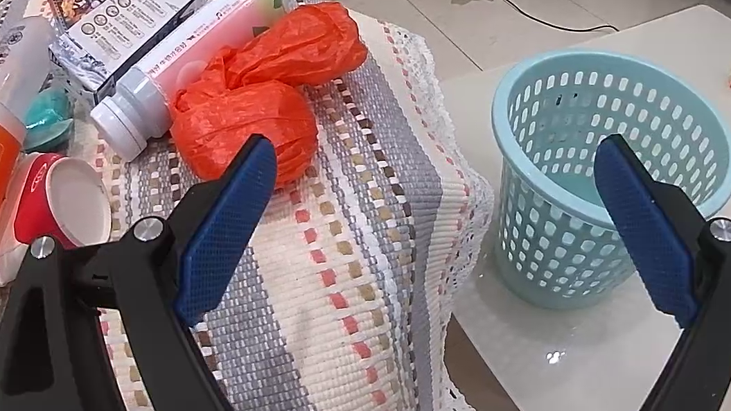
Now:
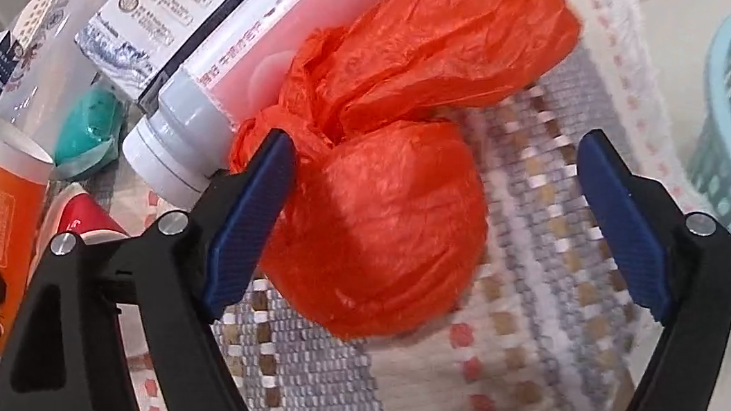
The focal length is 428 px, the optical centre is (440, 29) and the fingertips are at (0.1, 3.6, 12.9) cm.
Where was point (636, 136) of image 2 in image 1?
[419, 128]
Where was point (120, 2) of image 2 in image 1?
[82, 27]
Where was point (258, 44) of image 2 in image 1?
[183, 55]
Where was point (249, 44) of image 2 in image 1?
[177, 54]
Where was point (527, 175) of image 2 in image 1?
[338, 133]
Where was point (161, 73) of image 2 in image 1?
[113, 75]
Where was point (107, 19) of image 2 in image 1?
[74, 37]
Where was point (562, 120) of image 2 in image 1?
[361, 107]
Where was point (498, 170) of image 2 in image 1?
[321, 129]
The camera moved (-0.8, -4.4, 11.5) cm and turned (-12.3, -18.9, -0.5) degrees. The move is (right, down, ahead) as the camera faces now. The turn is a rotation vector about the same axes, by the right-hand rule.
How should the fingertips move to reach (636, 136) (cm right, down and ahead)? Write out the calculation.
Same point in image 1: (419, 128)
Lens distortion: too large to triangulate
Depth by eye ≈ 17.2 cm
Right of the camera ≈ 8.7 cm
Down from the camera ≈ 4.8 cm
Offset = (right, down, depth) − fingertips = (8.7, 4.8, 17.2) − (0.1, 3.6, 12.9) = (8.6, 1.2, 4.3) cm
Would closing now pinch that exact spot? no
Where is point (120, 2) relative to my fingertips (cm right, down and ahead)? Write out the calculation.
Same point in image 1: (82, 27)
Lens distortion: too large to triangulate
Depth by eye ≈ 15.8 cm
Right of the camera ≈ -14.9 cm
Down from the camera ≈ -1.3 cm
Offset = (right, down, depth) − fingertips = (-14.9, -1.3, 15.8) − (0.1, 3.6, 12.9) = (-15.0, -4.9, 2.9) cm
Would closing now pinch that exact spot? no
